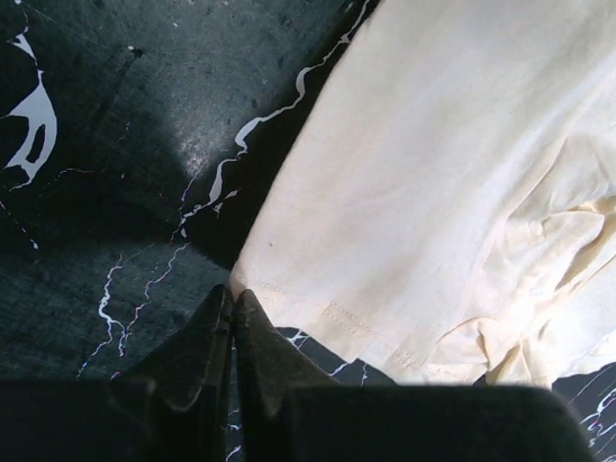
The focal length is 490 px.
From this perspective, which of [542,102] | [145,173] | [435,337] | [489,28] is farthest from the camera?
[435,337]

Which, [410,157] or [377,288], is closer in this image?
[410,157]

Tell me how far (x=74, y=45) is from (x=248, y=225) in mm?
77

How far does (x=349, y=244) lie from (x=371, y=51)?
0.224ft

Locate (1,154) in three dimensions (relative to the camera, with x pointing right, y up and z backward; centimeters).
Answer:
(-8.1, 2.0, -11.8)

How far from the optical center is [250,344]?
9.7 cm

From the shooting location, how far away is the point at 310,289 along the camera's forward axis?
18.8cm

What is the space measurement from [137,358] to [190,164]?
0.267ft

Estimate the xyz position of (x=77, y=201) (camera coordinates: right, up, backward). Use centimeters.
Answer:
(-6.7, 0.9, -13.4)

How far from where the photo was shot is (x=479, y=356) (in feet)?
0.848

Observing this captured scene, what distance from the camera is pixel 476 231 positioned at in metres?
0.210

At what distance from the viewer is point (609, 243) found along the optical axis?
24.6 cm

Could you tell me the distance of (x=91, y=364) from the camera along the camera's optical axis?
0.555 feet

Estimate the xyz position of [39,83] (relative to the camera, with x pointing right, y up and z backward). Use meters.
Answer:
(-0.067, 0.037, -0.113)

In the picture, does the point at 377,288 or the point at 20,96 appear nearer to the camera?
the point at 20,96

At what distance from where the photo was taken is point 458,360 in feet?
0.831

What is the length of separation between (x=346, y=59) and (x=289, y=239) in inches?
2.45

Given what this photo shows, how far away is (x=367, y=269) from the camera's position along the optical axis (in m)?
0.195

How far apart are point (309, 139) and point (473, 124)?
6.2 cm

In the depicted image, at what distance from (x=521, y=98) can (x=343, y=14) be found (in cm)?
7.8

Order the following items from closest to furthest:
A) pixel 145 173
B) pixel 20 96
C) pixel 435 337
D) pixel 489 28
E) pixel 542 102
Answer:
1. pixel 20 96
2. pixel 145 173
3. pixel 489 28
4. pixel 542 102
5. pixel 435 337

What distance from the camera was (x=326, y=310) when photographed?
0.649 feet

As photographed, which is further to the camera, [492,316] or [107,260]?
[492,316]
